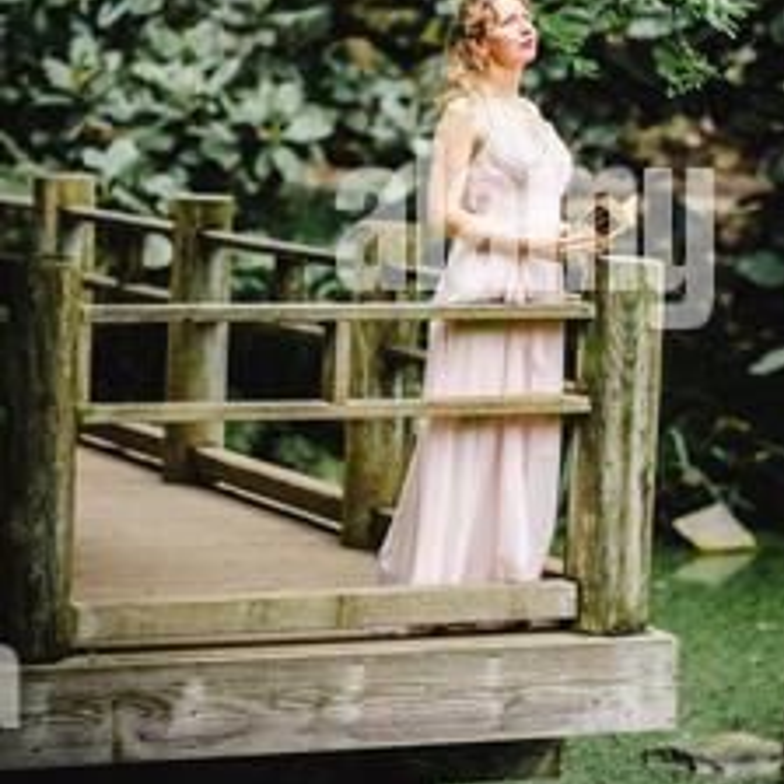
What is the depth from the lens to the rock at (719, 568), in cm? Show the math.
Edge pixels: (674, 573), (746, 569)
Physical size across the view ≈ 29.3 cm
Size in pixels = √((746 - 674)² + (573 - 569)²) = 72 px
Focal length ≈ 2480 px
Depth = focal length × physical size / size in pixels = 2480 × 29.3 / 72 = 1009.2 cm
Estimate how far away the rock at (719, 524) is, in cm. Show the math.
Edge pixels: (673, 529), (750, 530)
Physical size across the view ≈ 32.1 cm
Size in pixels = √((750 - 673)² + (530 - 529)²) = 77 px
Depth = focal length × physical size / size in pixels = 2480 × 32.1 / 77 = 1033.9 cm
